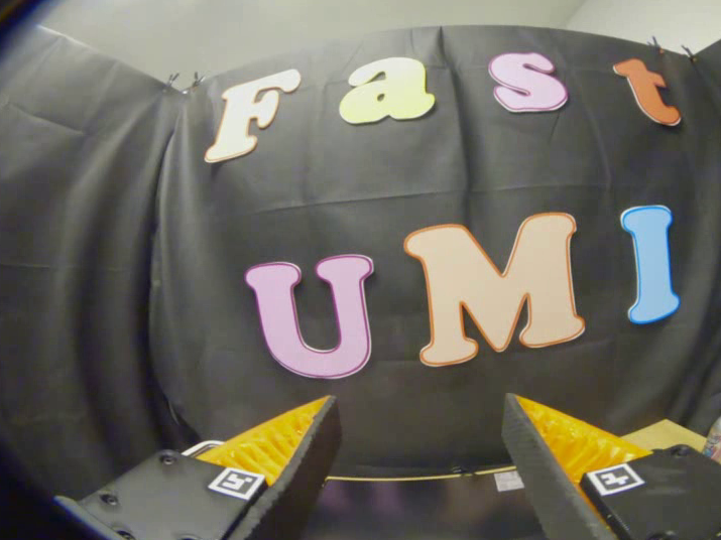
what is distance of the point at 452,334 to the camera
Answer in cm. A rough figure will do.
61 centimetres.
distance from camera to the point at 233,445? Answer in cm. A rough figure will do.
9 centimetres.
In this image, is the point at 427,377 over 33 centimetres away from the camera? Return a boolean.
True
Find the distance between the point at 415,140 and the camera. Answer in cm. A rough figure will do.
66 centimetres.
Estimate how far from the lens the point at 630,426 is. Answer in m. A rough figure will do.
0.51 metres.
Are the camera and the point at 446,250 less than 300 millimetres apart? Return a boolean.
False
